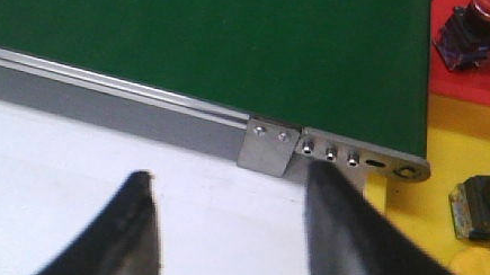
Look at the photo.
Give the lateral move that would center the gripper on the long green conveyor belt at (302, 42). 52 millimetres right
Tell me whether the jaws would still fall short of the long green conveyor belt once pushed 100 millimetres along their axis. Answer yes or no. yes
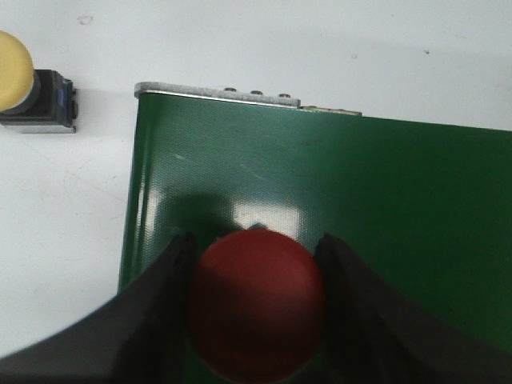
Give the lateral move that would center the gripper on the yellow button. 106 millimetres left
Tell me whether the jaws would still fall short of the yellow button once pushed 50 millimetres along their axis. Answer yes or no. yes
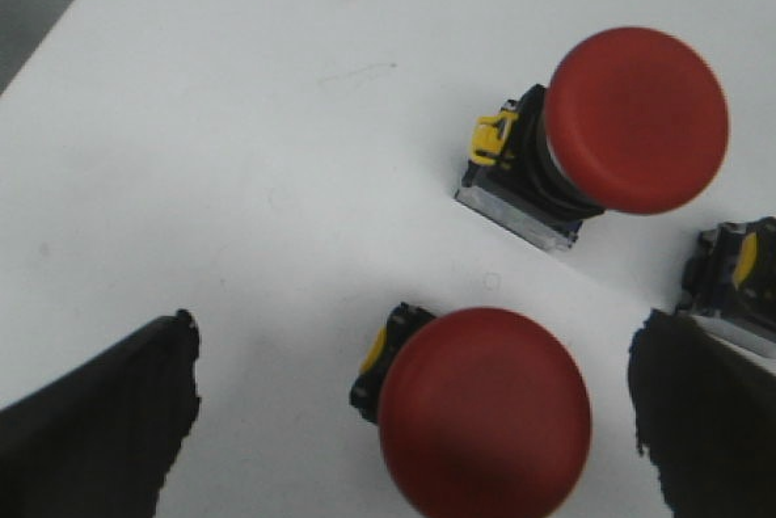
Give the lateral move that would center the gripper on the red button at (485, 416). 12 millimetres right
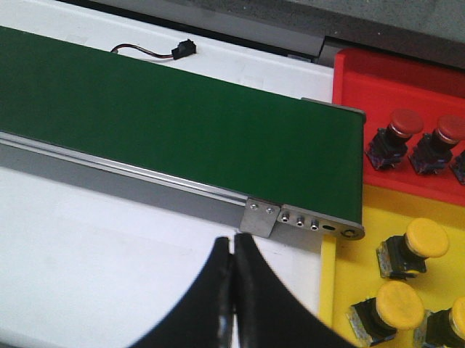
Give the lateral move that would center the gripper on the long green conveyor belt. 33 millimetres left
